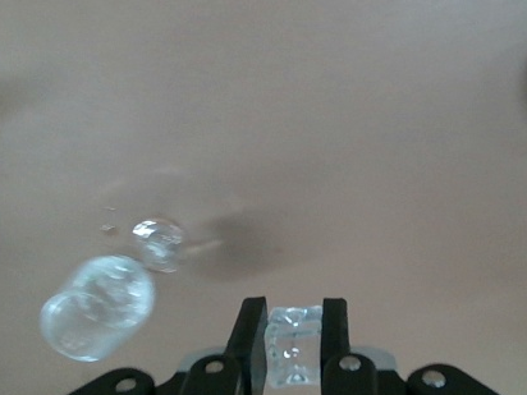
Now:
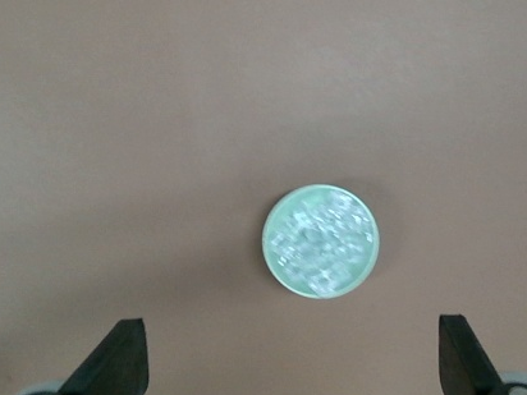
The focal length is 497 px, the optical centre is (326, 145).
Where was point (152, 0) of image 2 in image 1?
out of view
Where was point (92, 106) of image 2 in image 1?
out of view
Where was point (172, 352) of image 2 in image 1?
[441, 214]
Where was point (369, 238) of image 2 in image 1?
out of view
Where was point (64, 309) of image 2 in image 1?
[328, 176]
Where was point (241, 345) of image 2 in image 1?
[514, 203]
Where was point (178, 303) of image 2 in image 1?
[447, 162]
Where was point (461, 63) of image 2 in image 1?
out of view
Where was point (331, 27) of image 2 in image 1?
out of view
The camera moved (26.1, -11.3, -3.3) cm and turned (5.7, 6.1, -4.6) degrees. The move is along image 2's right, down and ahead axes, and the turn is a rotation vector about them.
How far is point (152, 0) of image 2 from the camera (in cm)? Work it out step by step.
Same point in image 1: out of view, so can't triangulate
Depth ≈ 59.6 cm
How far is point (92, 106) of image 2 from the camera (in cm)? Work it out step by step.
Same point in image 1: out of view, so can't triangulate
Depth ≈ 59.8 cm
